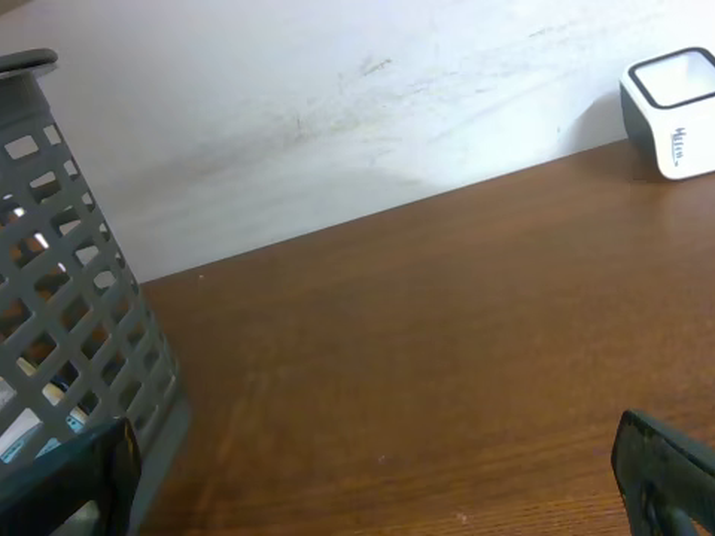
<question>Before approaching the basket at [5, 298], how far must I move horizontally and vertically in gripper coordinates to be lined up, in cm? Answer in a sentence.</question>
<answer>To line the gripper up with the basket at [5, 298] in its own frame, it should move 19.8 cm to the left and 5.3 cm down.</answer>
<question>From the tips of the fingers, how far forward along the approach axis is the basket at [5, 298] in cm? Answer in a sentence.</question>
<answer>To be level with the basket at [5, 298], the gripper must still advance 14.9 cm.</answer>
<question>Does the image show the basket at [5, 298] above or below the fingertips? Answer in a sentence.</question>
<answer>In the image, the basket at [5, 298] is above the fingertips.</answer>
